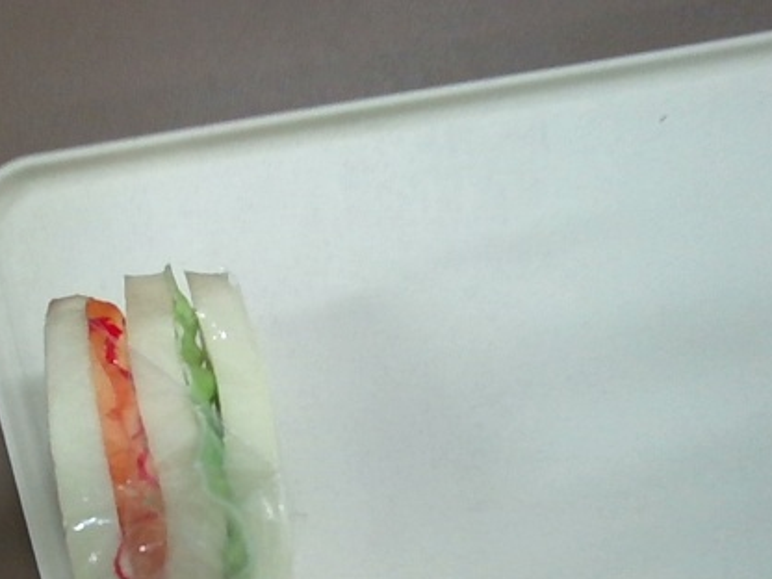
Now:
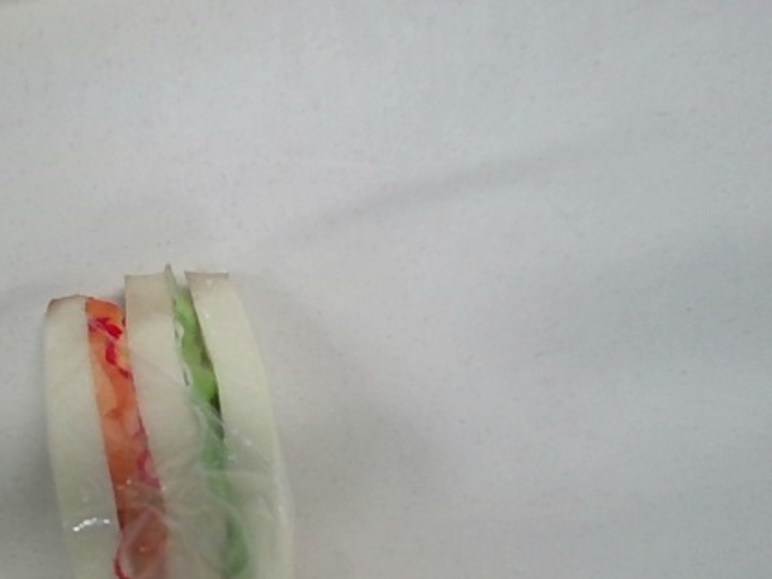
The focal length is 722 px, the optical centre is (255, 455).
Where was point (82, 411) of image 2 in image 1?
moved
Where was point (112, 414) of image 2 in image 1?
moved
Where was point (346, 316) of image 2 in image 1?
[345, 382]
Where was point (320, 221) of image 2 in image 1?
[328, 319]
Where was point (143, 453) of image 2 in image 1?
moved
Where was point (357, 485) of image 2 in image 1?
[352, 498]
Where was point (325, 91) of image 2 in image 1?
[333, 235]
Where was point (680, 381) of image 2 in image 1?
[564, 426]
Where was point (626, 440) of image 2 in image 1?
[530, 466]
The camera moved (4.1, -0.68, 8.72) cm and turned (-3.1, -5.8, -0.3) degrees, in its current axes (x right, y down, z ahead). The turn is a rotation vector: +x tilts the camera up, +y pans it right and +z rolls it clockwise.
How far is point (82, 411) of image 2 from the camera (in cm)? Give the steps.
In image 1: it moved, so can't triangulate
Depth by eye ≈ 15.1 cm
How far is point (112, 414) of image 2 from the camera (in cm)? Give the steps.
In image 1: it moved, so can't triangulate
Depth by eye ≈ 15.0 cm
